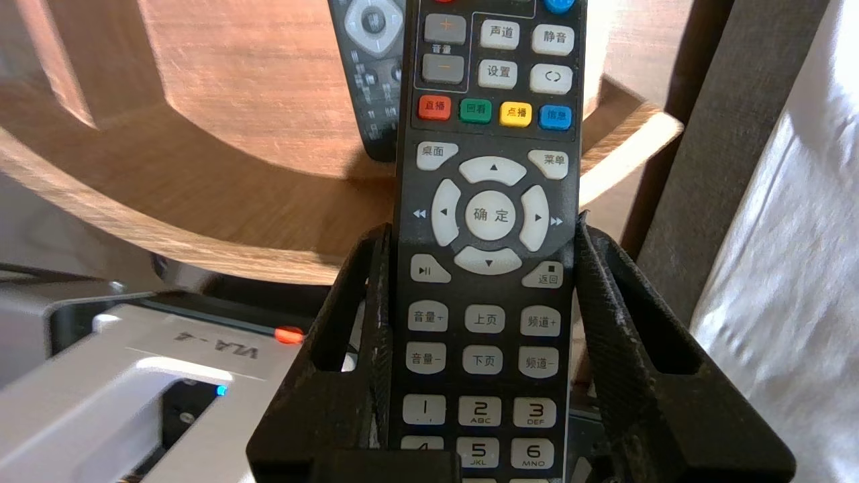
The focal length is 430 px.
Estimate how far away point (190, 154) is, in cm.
26.7
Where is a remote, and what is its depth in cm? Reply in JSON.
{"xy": [493, 59], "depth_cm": 9.5}
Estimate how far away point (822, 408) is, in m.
0.332
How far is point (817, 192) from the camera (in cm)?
35.3
